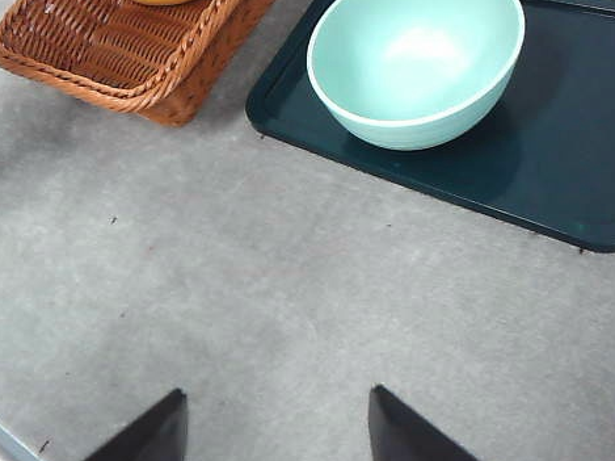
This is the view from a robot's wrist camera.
Relative to the bowl @ (420, 50), is the tray @ (580, 150) on the left or the right in the image?
A. left
B. right
B.
Which way does the bowl @ (420, 50) have to go in the picture to reach the tray @ (580, 150)? Up or down?
A. down
B. up
A.
